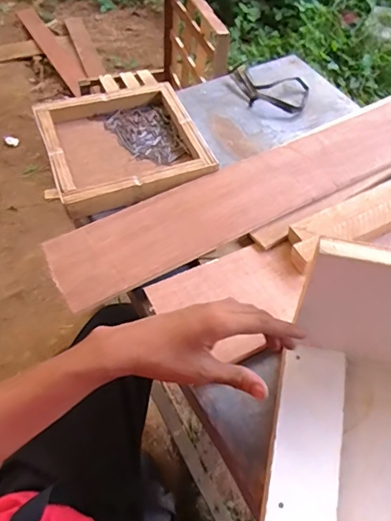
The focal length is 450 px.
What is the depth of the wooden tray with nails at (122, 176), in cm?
69.7
